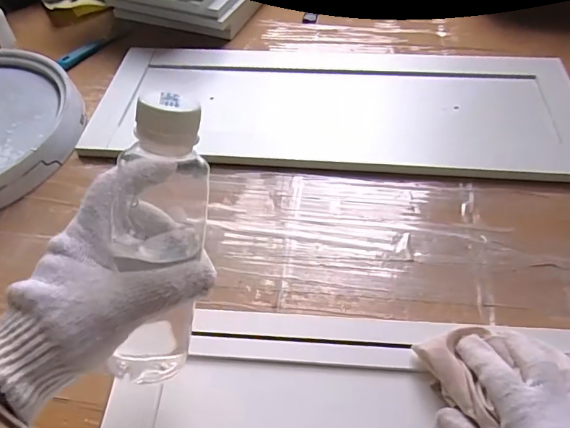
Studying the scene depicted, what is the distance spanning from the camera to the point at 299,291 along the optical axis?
0.431 meters

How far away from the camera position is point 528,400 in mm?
306

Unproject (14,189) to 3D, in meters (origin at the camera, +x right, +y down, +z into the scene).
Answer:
(-0.300, -0.027, 0.498)

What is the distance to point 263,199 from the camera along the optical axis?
503 mm

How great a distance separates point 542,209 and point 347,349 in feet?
0.870

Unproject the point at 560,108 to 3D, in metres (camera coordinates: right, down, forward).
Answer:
(0.339, -0.130, 0.583)

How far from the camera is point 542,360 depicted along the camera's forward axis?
1.074 ft

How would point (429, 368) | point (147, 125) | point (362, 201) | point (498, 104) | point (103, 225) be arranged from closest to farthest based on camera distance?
point (147, 125) < point (103, 225) < point (429, 368) < point (362, 201) < point (498, 104)

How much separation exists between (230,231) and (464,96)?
1.156ft

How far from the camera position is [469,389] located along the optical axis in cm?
33.3

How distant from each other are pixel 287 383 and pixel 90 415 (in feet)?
0.526

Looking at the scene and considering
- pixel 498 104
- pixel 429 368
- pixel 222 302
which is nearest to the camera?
pixel 429 368

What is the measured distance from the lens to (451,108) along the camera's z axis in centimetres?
59.1

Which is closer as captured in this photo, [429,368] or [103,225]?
[103,225]

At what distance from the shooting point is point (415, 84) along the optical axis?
0.614m

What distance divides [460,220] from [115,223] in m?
0.357

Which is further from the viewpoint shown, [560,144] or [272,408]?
[560,144]

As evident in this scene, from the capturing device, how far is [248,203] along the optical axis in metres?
0.499

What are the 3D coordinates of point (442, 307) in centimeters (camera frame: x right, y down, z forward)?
(14.1, 8.4, 42.1)

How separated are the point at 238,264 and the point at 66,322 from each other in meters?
0.233

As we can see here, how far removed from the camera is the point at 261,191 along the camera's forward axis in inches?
20.06

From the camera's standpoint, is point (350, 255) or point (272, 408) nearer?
point (272, 408)

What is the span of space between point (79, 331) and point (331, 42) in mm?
600
